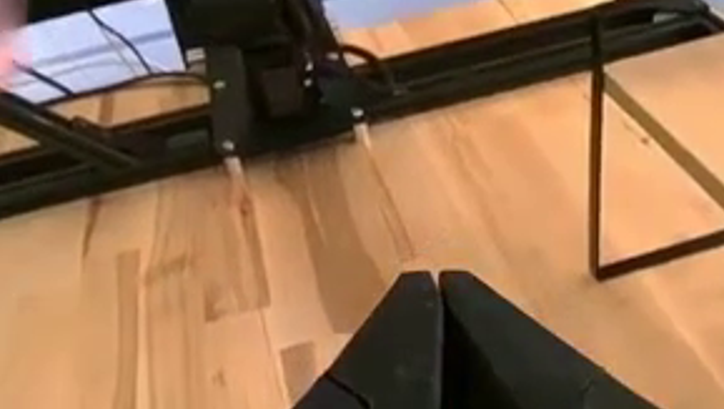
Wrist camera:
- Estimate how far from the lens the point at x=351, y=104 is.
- 66.3 cm
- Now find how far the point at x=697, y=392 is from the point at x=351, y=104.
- 35.0 cm
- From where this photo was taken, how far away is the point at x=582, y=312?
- 48.0 cm
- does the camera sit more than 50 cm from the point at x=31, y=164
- yes
